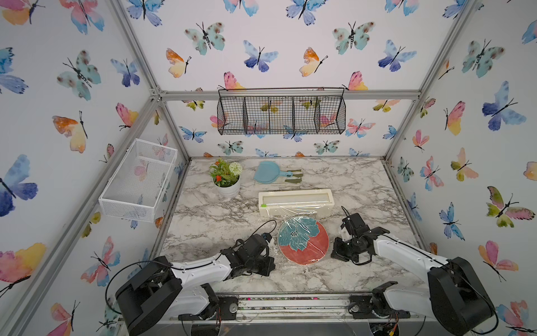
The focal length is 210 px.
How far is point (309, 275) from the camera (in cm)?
83.0
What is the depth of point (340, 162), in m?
1.213
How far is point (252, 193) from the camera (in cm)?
107.8
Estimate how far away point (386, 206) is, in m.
1.028
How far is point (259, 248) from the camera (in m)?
0.684
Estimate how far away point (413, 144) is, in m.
1.040
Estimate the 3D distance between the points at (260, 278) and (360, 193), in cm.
63.6
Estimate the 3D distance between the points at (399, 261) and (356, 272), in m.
0.327
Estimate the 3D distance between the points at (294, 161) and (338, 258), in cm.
60.4
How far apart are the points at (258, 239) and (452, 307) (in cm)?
49.8
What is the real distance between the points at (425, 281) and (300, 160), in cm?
85.2
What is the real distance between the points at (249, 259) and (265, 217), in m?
0.330
